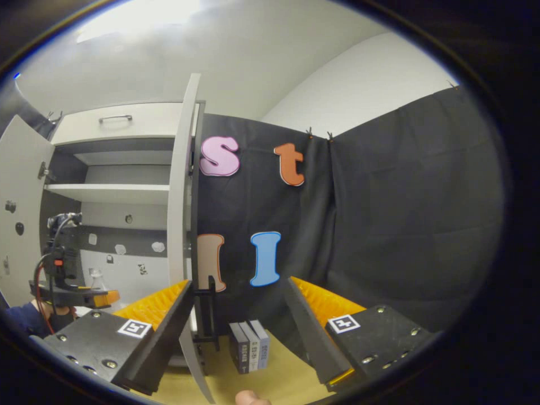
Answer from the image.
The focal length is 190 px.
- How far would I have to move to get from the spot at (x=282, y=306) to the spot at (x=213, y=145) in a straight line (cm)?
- 96.3cm
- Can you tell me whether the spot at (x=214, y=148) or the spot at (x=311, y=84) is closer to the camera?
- the spot at (x=214, y=148)
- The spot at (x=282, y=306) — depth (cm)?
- 77.8cm
